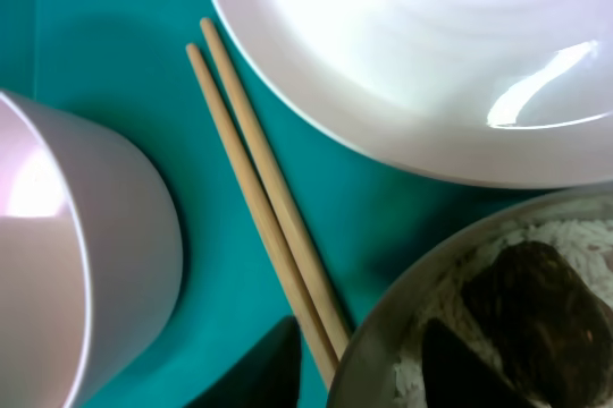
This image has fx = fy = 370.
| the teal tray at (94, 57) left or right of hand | Left. |
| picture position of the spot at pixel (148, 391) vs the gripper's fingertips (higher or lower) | Lower. |
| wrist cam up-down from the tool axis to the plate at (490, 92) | Up by 2 in. |
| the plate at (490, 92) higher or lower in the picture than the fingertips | Higher. |
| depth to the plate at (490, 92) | 4 in. |
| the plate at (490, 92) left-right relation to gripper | Right. |
